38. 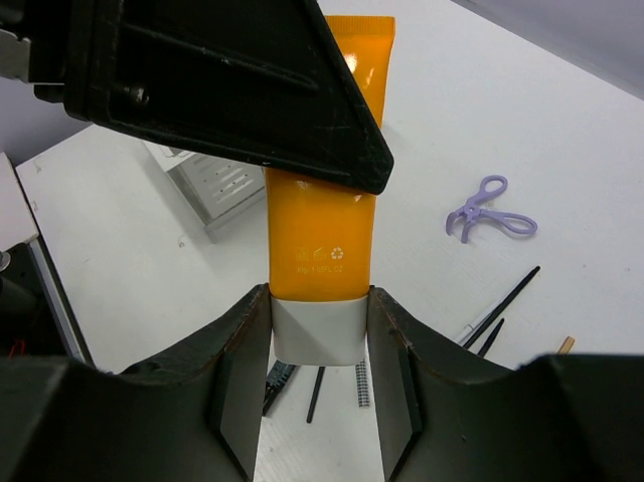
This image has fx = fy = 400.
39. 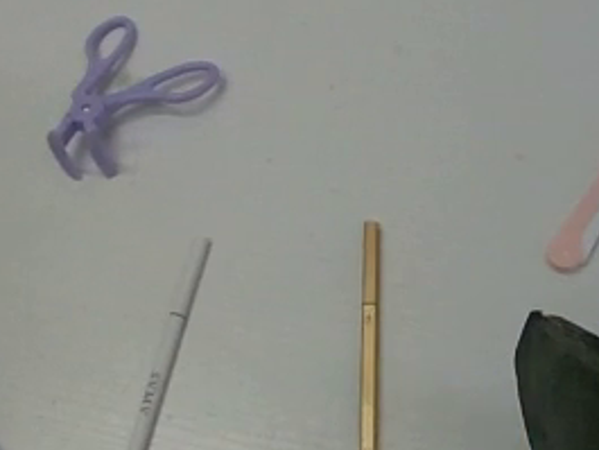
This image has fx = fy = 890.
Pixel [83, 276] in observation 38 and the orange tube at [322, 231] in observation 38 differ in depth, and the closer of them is the orange tube at [322, 231] in observation 38.
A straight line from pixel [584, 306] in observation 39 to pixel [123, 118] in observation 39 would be 237 millimeters long.
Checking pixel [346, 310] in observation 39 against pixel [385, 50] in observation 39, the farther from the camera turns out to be pixel [385, 50] in observation 39.
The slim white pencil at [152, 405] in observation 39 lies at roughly 374 millimeters from the camera.
